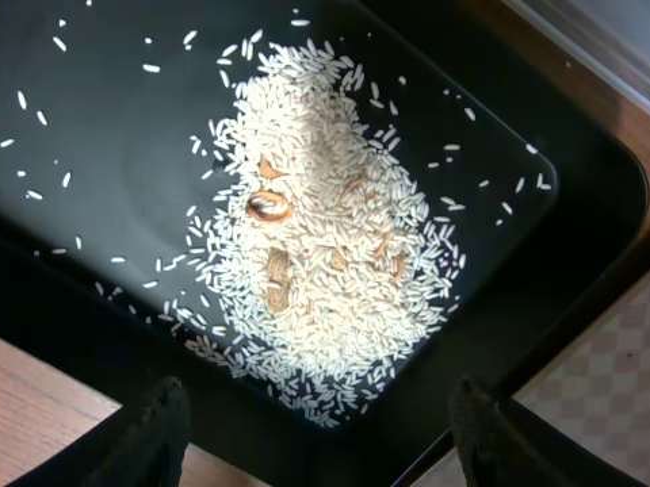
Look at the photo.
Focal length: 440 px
the black tray at (113,140) from gripper fingertips (millimeters) = 140
